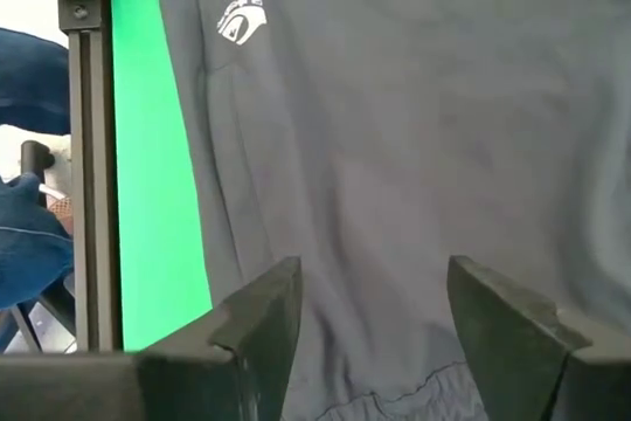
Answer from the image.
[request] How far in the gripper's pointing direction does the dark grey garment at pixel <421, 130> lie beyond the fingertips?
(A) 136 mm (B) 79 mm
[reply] A
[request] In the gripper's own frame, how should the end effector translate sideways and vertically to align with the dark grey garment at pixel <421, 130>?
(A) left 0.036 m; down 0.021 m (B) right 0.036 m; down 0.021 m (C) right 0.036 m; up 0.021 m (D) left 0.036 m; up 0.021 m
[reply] C
